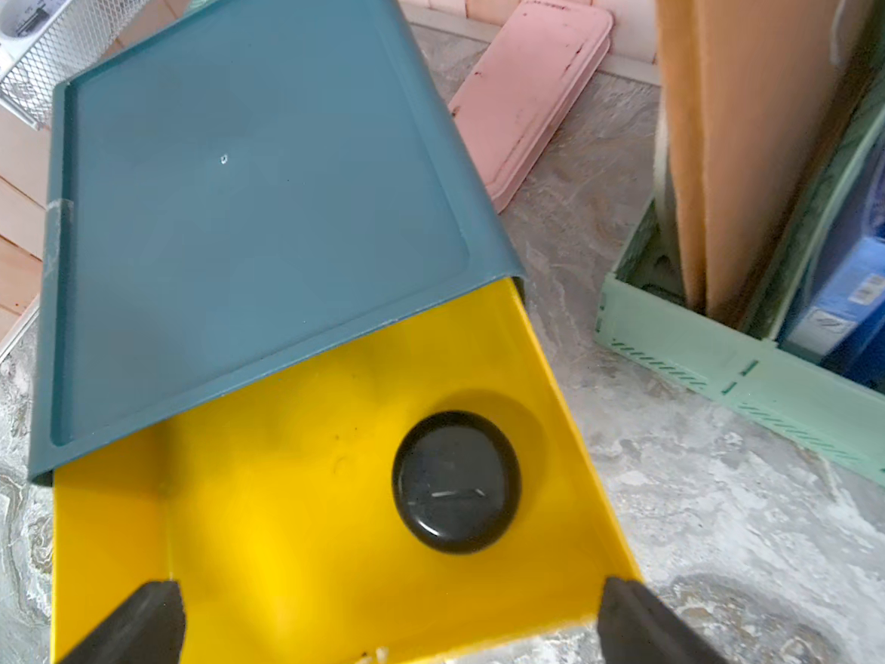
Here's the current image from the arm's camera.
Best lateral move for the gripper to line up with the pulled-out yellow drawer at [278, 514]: left.
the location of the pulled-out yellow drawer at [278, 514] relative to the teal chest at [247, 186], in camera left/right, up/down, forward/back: 0.01 meters right, 0.13 meters down and 0.01 meters forward
